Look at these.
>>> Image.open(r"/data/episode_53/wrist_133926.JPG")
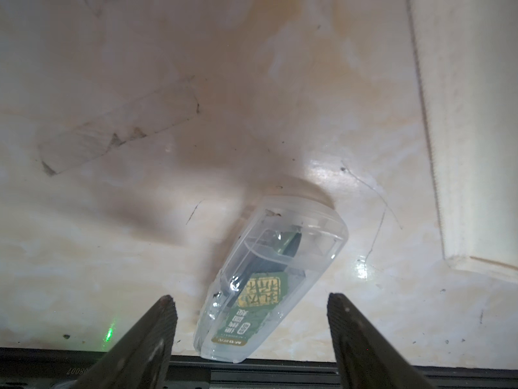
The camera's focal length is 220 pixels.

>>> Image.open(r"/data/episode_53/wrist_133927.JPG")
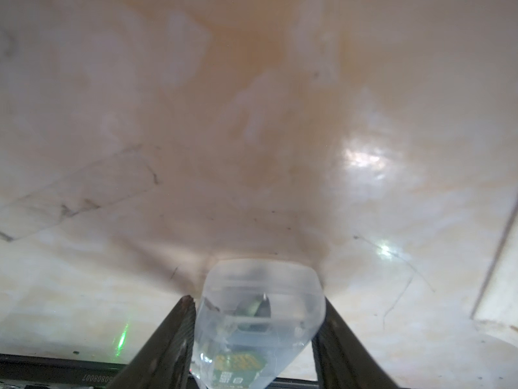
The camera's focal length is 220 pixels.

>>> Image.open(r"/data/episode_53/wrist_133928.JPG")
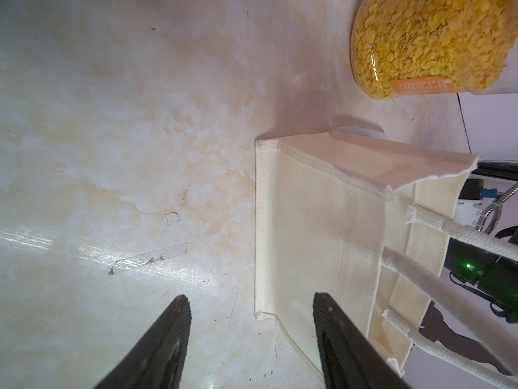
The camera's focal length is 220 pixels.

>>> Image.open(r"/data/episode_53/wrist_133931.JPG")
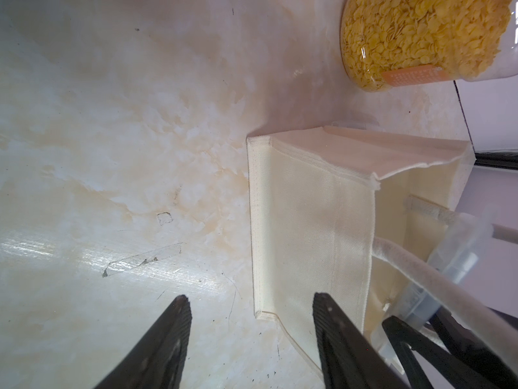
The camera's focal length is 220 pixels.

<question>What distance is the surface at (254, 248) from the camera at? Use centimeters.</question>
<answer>27.6 cm.</answer>
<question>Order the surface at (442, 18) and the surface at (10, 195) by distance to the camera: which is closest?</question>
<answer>The surface at (10, 195).</answer>
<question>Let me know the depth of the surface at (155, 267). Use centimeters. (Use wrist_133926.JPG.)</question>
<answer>12.0 cm.</answer>
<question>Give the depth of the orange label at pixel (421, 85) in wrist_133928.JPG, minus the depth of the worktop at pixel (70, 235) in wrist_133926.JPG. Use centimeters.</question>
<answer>15.6 cm.</answer>
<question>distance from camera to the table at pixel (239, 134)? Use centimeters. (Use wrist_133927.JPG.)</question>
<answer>4.8 cm.</answer>
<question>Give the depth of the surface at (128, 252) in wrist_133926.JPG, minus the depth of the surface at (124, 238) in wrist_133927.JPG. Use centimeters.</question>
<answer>3.9 cm.</answer>
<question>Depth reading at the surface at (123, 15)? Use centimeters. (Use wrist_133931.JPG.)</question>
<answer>15.4 cm.</answer>
